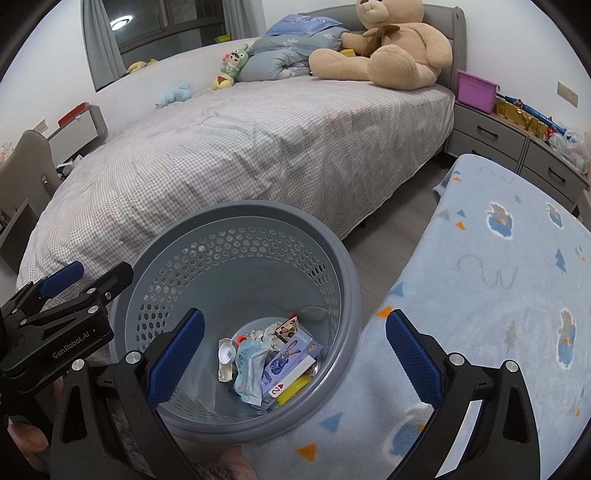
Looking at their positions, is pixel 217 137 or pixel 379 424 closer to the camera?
pixel 379 424

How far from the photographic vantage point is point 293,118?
40.4 cm

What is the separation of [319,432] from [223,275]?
270 millimetres

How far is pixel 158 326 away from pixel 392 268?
69.8 centimetres

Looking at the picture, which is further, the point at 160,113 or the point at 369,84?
the point at 160,113

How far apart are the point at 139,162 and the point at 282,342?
455 millimetres

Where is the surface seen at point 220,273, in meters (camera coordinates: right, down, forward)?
(-0.117, 0.041, 0.338)

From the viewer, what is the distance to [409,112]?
59.5 centimetres

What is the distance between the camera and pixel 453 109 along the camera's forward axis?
2.652 feet

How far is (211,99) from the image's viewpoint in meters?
0.826

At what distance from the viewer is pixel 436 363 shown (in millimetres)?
61

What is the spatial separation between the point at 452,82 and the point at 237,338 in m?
1.537

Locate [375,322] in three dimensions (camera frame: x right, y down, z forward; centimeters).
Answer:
(6.9, 6.5, 18.1)

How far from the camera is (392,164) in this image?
66.8 cm

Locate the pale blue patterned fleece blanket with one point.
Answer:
(499, 295)

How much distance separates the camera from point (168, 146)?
0.390 m

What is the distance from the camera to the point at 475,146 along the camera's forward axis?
2.813 ft
